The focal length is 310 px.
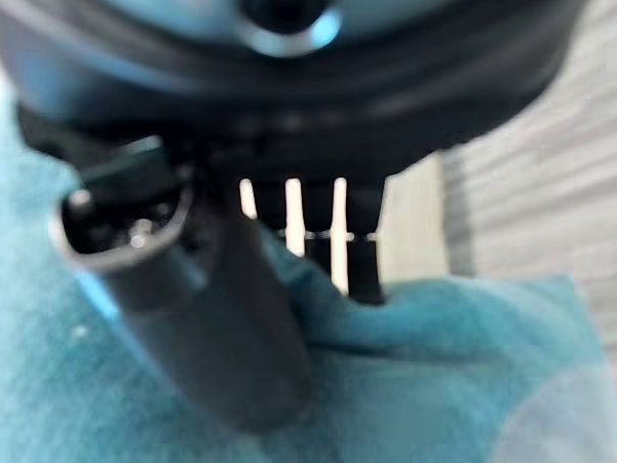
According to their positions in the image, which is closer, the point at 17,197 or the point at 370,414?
the point at 17,197

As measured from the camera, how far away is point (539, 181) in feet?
2.081

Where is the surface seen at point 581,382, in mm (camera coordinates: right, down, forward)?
(93, 52, 103)

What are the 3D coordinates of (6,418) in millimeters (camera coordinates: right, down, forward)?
(-80, 50, 80)

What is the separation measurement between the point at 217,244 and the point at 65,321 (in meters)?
0.055

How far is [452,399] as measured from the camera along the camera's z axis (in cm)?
10.2

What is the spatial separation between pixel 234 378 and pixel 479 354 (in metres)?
0.082

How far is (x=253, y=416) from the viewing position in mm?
91

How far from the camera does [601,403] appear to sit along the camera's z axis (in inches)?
4.20

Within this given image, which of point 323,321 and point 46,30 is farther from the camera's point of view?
point 323,321

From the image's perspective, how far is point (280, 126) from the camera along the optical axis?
0.061m

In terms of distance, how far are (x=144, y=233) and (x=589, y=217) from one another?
723 mm

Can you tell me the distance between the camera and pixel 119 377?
0.080 meters

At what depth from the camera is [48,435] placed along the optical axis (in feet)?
0.265

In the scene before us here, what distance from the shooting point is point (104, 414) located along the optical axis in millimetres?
80

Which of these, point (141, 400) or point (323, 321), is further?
point (323, 321)

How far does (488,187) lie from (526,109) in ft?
2.492
